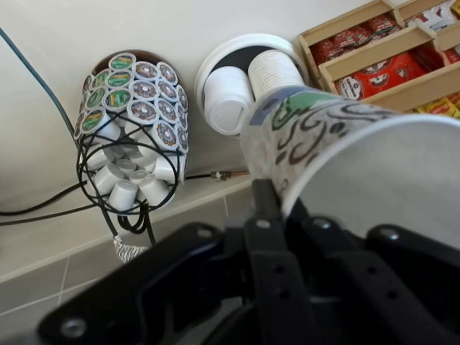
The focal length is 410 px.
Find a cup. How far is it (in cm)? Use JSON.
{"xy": [111, 174], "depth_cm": 67.6}
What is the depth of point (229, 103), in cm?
72.4
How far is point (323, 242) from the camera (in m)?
0.117
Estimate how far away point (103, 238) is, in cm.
92.9
